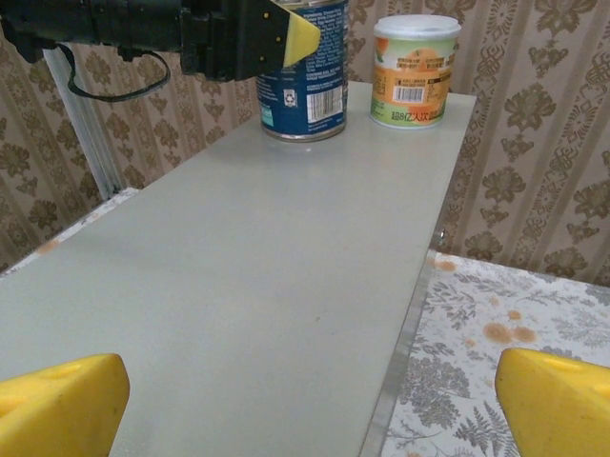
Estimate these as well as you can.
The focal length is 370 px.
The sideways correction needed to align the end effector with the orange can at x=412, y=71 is 9.3 cm right.
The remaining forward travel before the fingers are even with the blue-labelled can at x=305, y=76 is 25.7 cm.
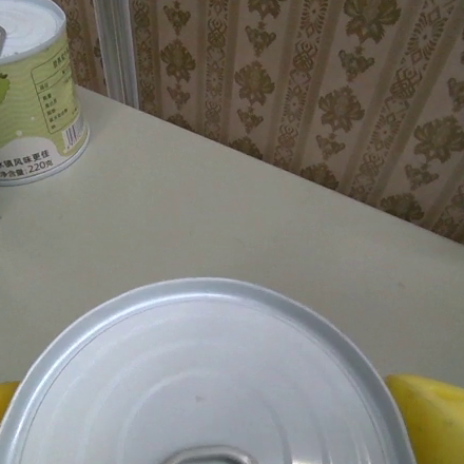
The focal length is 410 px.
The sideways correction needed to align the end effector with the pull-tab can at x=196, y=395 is 0.2 cm left.
